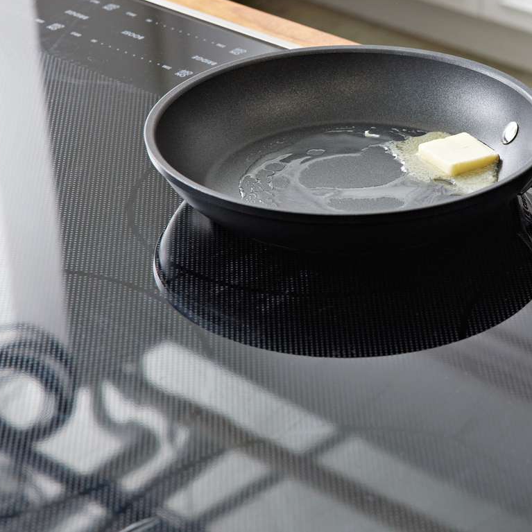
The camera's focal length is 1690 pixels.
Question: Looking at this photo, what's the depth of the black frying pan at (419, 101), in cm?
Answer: The estimated depth of the black frying pan at (419, 101) from the camera is 92.2 centimeters.

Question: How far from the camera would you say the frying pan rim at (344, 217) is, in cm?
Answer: From where the picture was taken, the frying pan rim at (344, 217) is about 76.1 centimeters away.

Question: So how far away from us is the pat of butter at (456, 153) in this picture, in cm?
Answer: The distance from the camera to the pat of butter at (456, 153) is 85.6 centimeters.

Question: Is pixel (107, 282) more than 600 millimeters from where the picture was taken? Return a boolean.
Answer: True

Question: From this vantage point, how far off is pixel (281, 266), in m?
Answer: Pixel (281, 266) appears at a camera distance of 0.802 meters.

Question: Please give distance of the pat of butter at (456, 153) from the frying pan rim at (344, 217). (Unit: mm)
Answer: The Euclidean distance from the pat of butter at (456, 153) to the frying pan rim at (344, 217) measures 111 millimeters.

